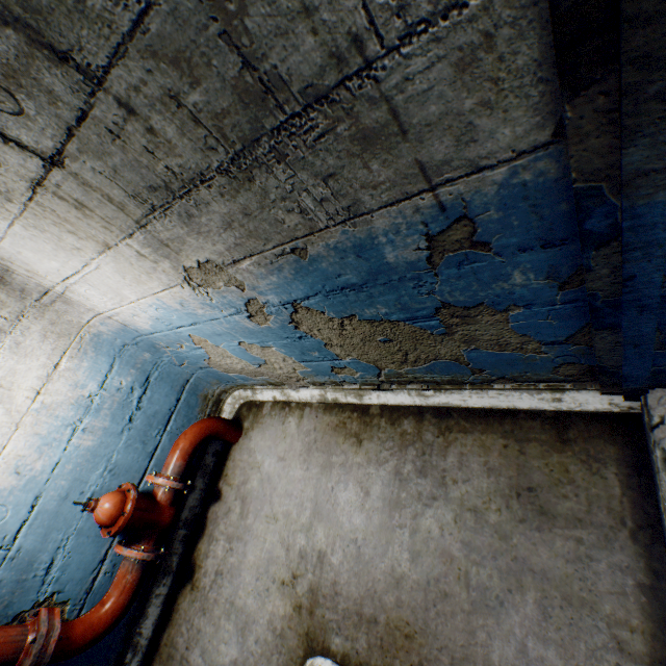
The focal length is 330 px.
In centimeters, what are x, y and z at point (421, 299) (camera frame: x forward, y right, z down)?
(140, 37, -14)

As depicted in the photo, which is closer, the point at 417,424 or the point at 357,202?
the point at 357,202

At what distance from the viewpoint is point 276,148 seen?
94cm

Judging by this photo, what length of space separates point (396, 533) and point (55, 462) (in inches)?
97.2

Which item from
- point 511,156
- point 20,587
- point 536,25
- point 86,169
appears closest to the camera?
point 536,25

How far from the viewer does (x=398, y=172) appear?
0.92 metres

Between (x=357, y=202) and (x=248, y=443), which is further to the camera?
(x=248, y=443)

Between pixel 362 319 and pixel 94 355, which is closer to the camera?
pixel 362 319

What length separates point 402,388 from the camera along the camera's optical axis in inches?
92.6

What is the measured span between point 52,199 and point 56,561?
2544 mm

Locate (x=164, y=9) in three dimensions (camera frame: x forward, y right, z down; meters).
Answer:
(0.70, -0.35, -0.68)

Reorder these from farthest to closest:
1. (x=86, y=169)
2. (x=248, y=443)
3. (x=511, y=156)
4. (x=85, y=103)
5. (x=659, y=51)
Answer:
(x=248, y=443), (x=86, y=169), (x=85, y=103), (x=511, y=156), (x=659, y=51)

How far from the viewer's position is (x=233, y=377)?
322cm

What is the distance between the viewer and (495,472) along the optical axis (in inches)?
75.0

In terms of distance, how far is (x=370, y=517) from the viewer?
2191mm

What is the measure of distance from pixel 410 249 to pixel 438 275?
0.17 metres

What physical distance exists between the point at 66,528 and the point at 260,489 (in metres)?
1.40

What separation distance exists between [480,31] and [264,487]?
303 centimetres

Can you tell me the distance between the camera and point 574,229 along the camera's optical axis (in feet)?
3.10

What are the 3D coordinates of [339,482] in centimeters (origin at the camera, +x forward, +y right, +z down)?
(245, 5, 110)

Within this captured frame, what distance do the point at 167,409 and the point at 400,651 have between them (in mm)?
2516

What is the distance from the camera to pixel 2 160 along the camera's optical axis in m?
1.20

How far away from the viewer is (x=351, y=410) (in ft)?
8.90
